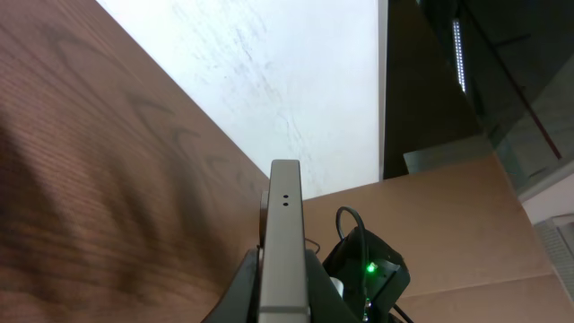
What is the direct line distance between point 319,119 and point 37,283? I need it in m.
0.564 m

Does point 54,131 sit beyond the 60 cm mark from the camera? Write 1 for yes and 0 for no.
0

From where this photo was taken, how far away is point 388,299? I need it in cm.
27.5 cm

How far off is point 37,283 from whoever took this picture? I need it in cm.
22.5 cm

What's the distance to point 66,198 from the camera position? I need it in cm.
26.5 cm

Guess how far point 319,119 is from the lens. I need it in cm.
68.3 cm

